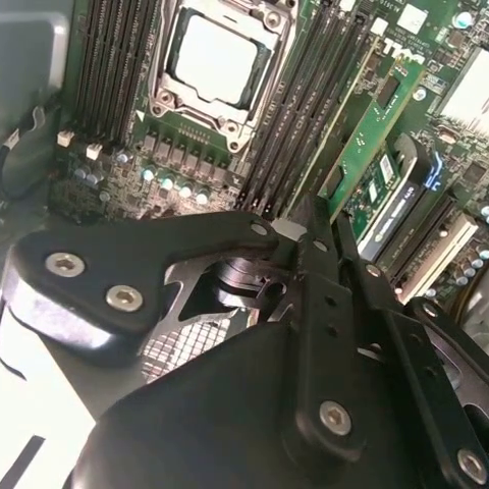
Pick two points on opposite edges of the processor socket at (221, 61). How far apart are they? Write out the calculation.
Real span ≈ 7.4 cm
Edge pixels: (161, 39), (276, 82)
Span in the image = √((276 − 161)² + (82 − 39)²) = 123 px
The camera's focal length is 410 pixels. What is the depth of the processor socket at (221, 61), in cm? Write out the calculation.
Distance = focal length × real span ÷ span in the image = 410 × 7.4 ÷ 123 = 24.7 cm
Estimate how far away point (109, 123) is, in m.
0.28
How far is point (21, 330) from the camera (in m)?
0.07
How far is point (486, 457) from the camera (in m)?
0.07
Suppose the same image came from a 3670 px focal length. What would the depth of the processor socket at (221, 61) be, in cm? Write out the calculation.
Distance = focal length × real span ÷ span in the image = 3670 × 7.4 ÷ 123 = 220.8 cm
